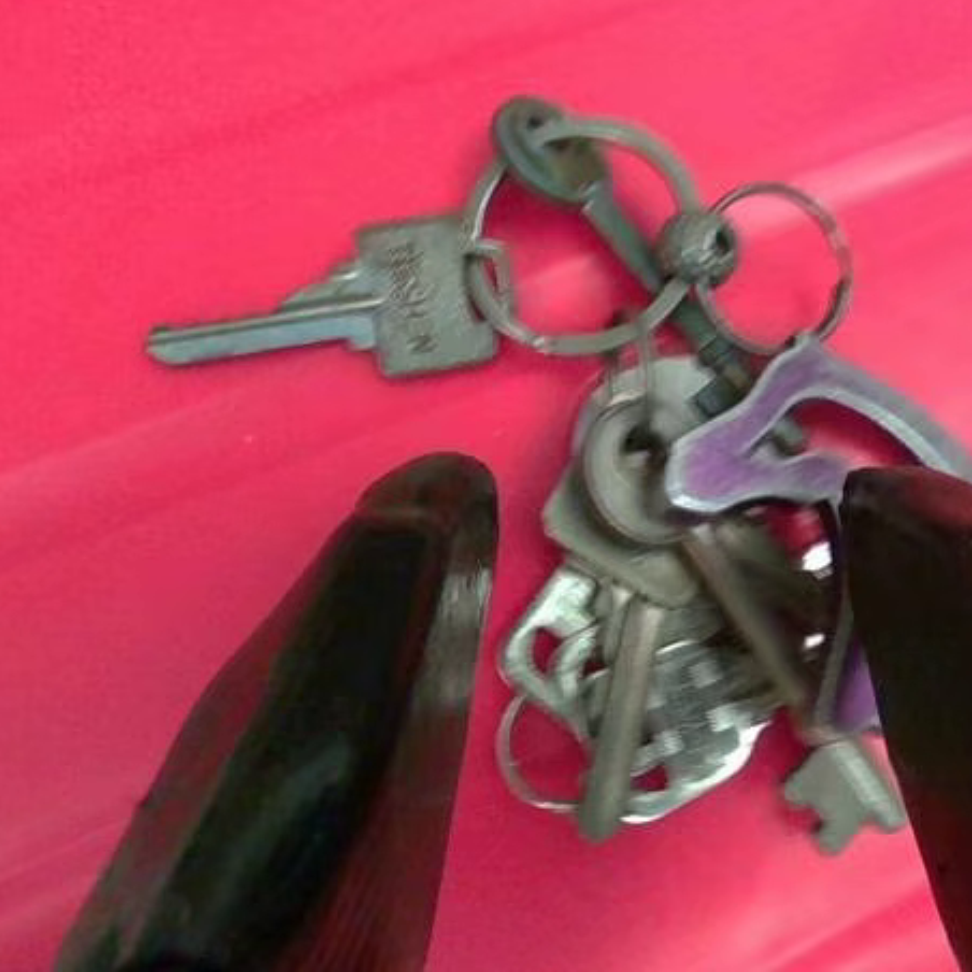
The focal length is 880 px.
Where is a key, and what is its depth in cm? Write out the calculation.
Pixel: (394, 299)
Edges: (146, 345), (463, 287)
Apparent size = sqrt((463 - 146)**2 + (345 - 287)**2) = 322 px
Physical size ~ 4.3 cm
Distance from the camera = focal length * physical size / apparent size = 880 * 4.3 / 322 = 11.8 cm
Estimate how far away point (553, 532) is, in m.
0.11
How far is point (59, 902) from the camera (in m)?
0.11
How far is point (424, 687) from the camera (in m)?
0.07
